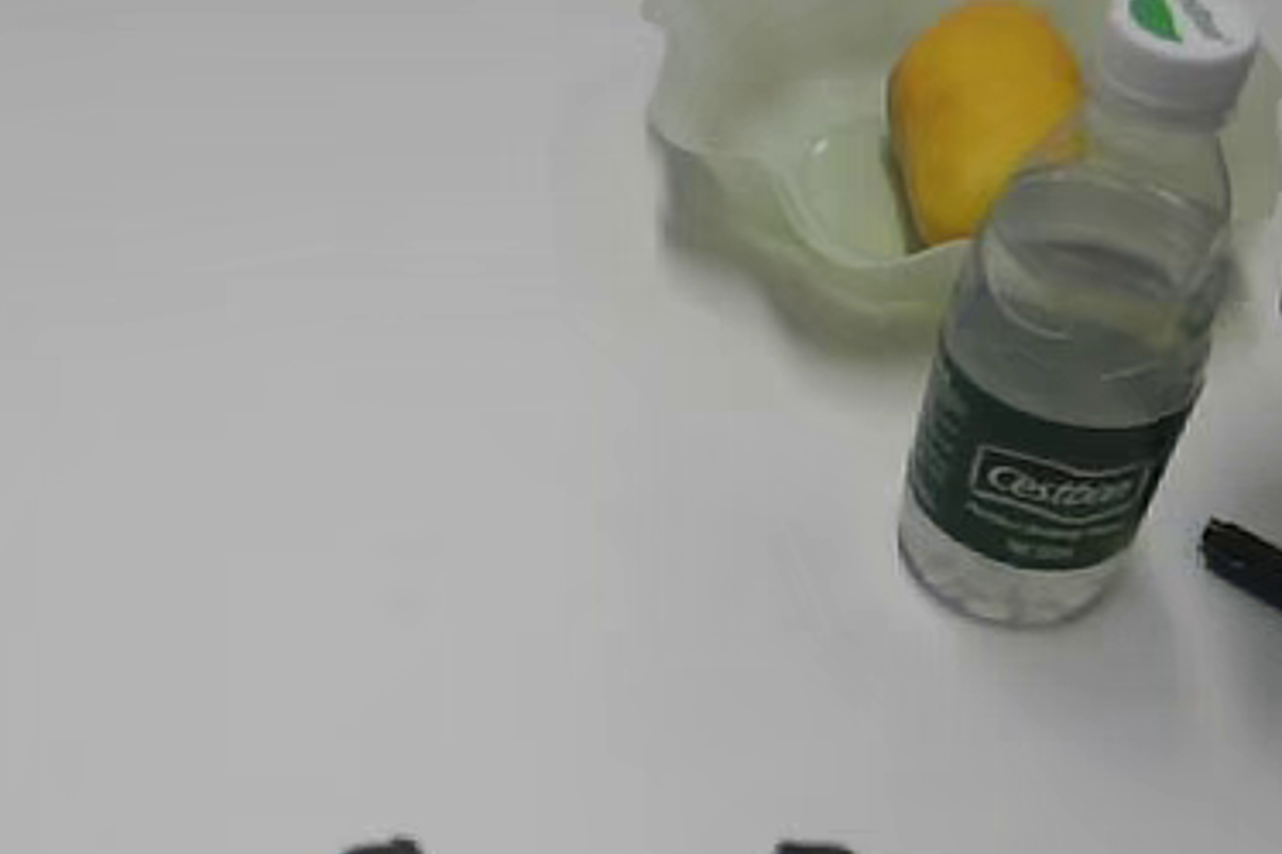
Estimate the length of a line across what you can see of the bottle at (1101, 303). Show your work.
Physical span: about 5.7 cm
Opposite edges: (967, 259), (1207, 339)
Span in the image = sqrt((1207 - 967)^2 + (339 - 259)^2) = 253 px
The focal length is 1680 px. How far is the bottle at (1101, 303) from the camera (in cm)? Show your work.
Distance from the camera = focal length * physical span / span in the image = 1680 * 5.7 / 253 = 37.8 cm
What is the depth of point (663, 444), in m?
0.498
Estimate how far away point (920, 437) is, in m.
0.445
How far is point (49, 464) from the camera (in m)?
0.483
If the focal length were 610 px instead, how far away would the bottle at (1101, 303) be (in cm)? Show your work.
Distance from the camera = focal length * physical span / span in the image = 610 * 5.7 / 253 = 13.7 cm
